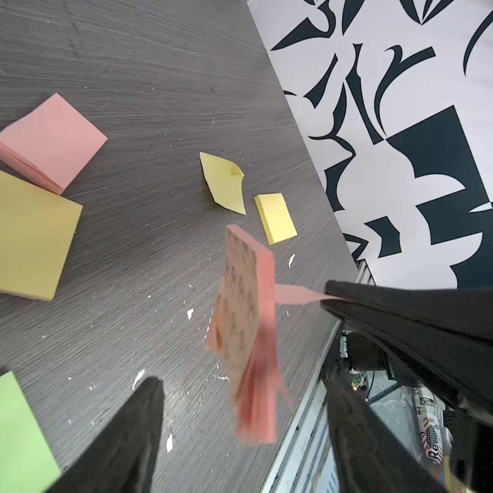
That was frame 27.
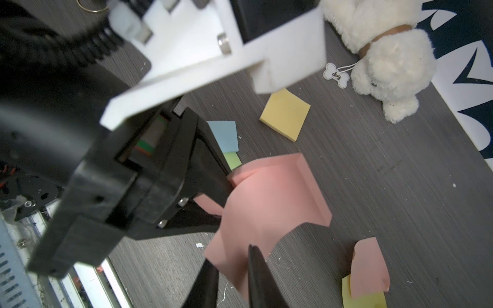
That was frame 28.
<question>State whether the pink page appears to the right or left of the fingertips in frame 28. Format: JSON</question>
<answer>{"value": "right"}</answer>
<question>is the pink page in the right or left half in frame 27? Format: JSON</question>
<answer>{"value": "left"}</answer>
